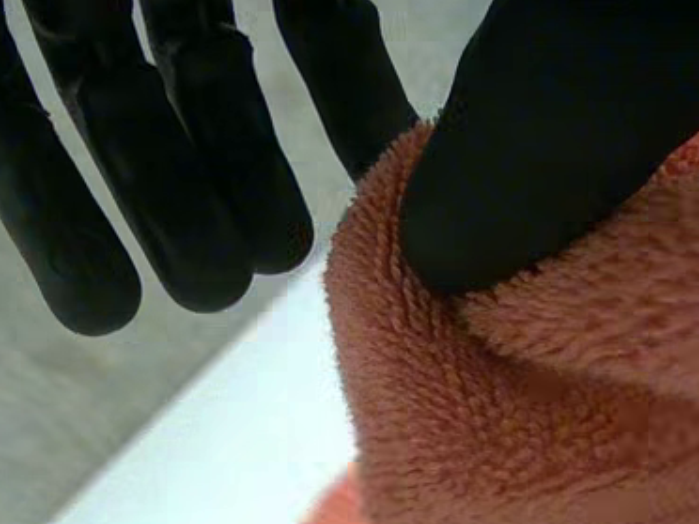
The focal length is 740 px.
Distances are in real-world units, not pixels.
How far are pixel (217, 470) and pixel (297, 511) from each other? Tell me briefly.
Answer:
It comes to 0.125 meters.
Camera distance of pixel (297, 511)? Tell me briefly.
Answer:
Somewhere near 0.409 meters.
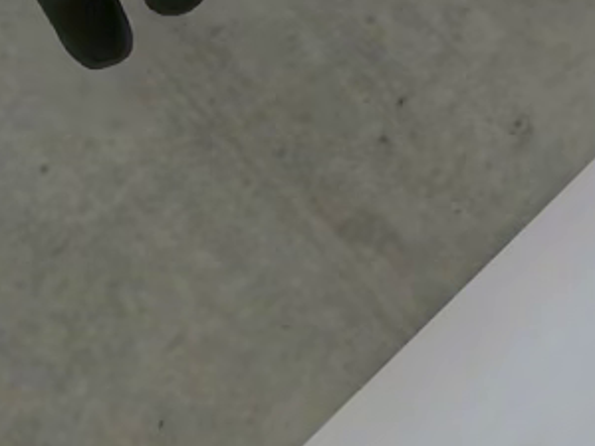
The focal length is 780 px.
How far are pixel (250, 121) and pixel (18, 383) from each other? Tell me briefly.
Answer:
It comes to 0.285 meters.
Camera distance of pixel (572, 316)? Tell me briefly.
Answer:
Somewhere near 0.485 meters.
